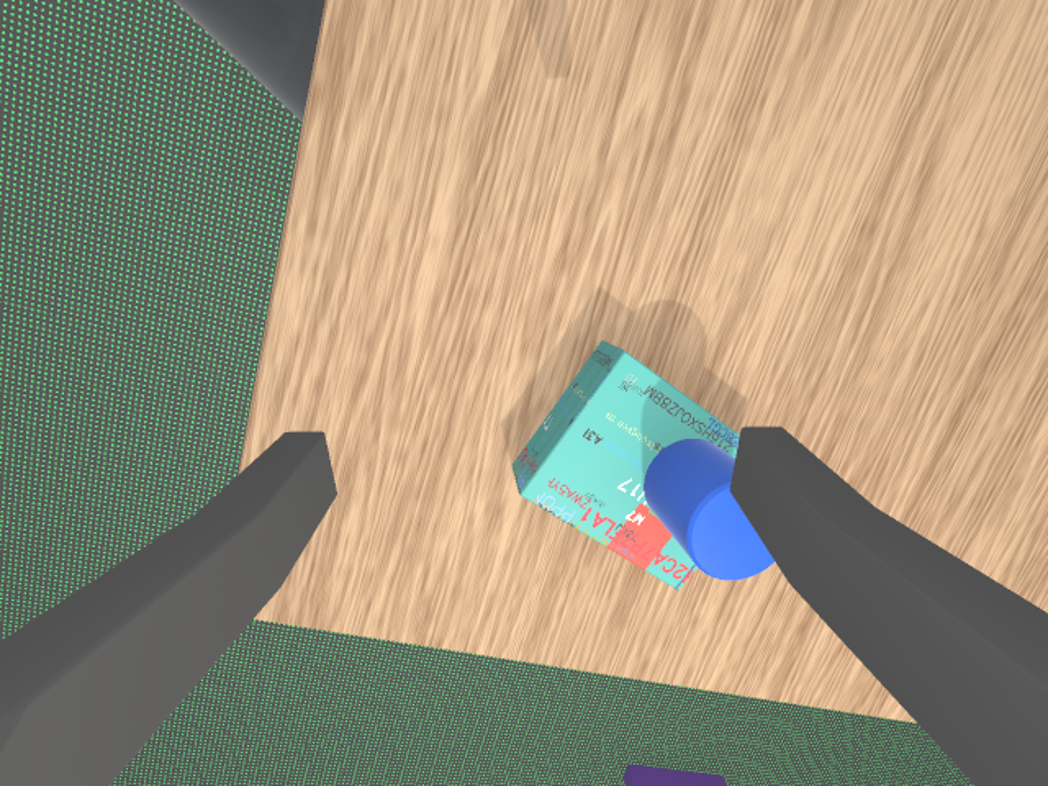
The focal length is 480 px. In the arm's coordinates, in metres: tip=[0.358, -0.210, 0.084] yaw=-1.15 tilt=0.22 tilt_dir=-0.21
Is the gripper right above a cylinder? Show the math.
Cylinder: at (704, 510)
Going straight down, the gripper lands at: (492, 354)
Gap right in the picture ≈ 0.079 m
Gap up in the picture ≈ -0.052 m
Picture right, in the arm's axes = (cos(yaw), sin(yaw)) = (cos(-1.15), sin(-1.15)) = (0.408, -0.913)
Picture up, in the arm's axes = (-sin(yaw), cos(yaw)) = (0.913, 0.408)
Move = gap right × picture right + gap up × picture up = 0.079 × (0.408, -0.913) + (-0.052) × (0.913, 0.408) = (-0.015, -0.093) m
Target = tip + move = (0.358, -0.210) + (-0.015, -0.093) = (0.343, -0.303) m
Length of the move = √((-0.015)² + (-0.093)²) = 0.094 m
Lined up (within 0.02 m)? 0.094 ≥ 0.02, so no
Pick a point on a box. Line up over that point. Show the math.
Box: at (614, 457)
Going straight down, the gripper lands at: (492, 354)
Gap right in the picture ≈ 0.058 m
Gap up in the picture ≈ -0.048 m
Picture right, in the arm's axes = (cos(yaw), sin(yaw)) = (cos(-1.15), sin(-1.15)) = (0.408, -0.913)
Picture up, in the arm's axes = (-sin(yaw), cos(yaw)) = (0.913, 0.408)
Move = gap right × picture right + gap up × picture up = 0.058 × (0.408, -0.913) + (-0.048) × (0.913, 0.408) = (-0.020, -0.073) m
Target = tip + move = (0.358, -0.210) + (-0.020, -0.073) = (0.338, -0.283) m
Length of the move = √((-0.020)² + (-0.073)²) = 0.076 m
Lined up to begin with (within 0.02 m)? 0.076 ≥ 0.02, so no
